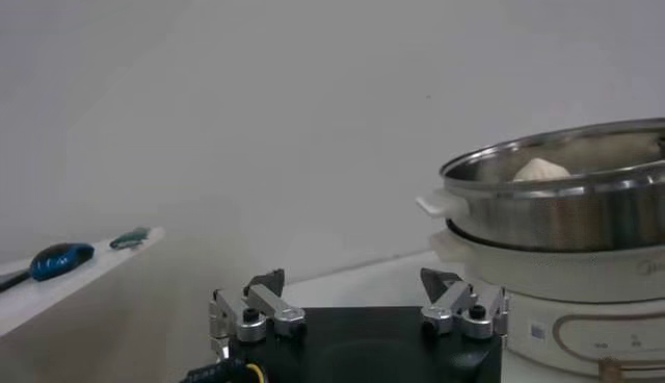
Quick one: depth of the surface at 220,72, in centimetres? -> Roughly 64.7 centimetres.
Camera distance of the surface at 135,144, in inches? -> That's 26.1 inches.
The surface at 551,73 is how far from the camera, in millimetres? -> I'd say 684 millimetres.
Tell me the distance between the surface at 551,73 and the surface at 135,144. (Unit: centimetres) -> That's roughly 84.1 centimetres.
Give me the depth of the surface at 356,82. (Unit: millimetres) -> The camera is 673 millimetres from the surface at 356,82.
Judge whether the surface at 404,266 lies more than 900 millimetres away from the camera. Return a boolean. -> false
